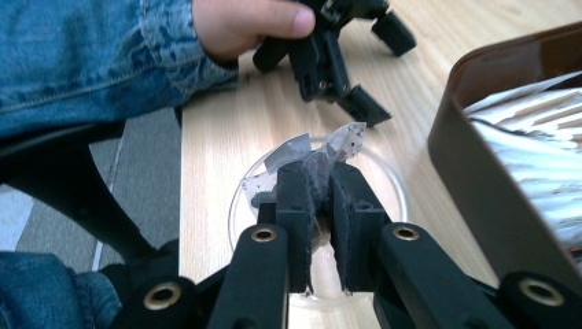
depth of the surface at x=343, y=114
Measure in cm.
26.2 centimetres
I'd like the distance from the camera to the surface at x=299, y=248. Measure in cm.
7.6 centimetres
Which one is deeper in the image, the surface at x=150, y=230 or the surface at x=400, y=67?
the surface at x=150, y=230
Estimate the true distance between the surface at x=150, y=230 and the surface at x=343, y=114. Measure in cm.
91.6 centimetres
If you measured straight from the surface at x=299, y=248 to the surface at x=143, y=191 with a ruler, what would you get (cm)?
113.3 centimetres
